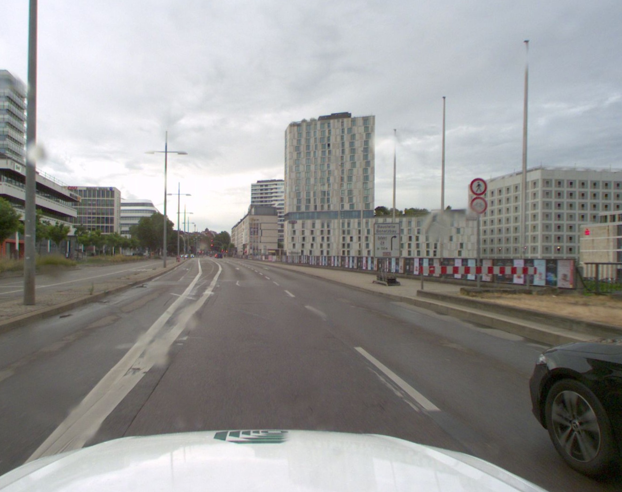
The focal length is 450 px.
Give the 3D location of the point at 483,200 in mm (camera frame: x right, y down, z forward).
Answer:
(5566, -1443, 16045)

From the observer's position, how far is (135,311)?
1172cm

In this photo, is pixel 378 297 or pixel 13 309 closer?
pixel 13 309

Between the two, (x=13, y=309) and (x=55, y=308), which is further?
(x=55, y=308)

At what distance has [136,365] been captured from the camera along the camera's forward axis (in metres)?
5.97

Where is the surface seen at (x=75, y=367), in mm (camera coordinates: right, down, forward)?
(-3270, 1654, 5870)

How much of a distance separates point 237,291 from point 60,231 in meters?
42.7

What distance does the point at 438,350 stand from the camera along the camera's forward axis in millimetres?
7258

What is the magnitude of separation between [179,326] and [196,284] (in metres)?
13.1

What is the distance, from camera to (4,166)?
234 ft

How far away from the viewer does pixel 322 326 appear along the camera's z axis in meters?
9.58

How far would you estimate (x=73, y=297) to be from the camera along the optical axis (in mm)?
13465

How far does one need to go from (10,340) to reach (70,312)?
17.6 ft

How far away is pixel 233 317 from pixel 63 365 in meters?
5.10

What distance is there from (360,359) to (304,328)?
2796 millimetres

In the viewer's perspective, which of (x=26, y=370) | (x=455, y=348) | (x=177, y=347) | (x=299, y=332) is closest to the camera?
(x=26, y=370)

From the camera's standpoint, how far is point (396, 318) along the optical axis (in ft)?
35.3

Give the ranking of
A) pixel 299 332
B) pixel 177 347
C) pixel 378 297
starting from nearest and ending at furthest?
pixel 177 347 → pixel 299 332 → pixel 378 297

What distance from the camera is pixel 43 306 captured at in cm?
1123

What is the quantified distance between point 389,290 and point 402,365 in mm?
11053

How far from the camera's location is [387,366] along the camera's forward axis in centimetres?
624

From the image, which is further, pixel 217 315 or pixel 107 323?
pixel 217 315

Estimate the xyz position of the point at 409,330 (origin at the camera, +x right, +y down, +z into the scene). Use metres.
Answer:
(1.86, 1.62, 9.17)
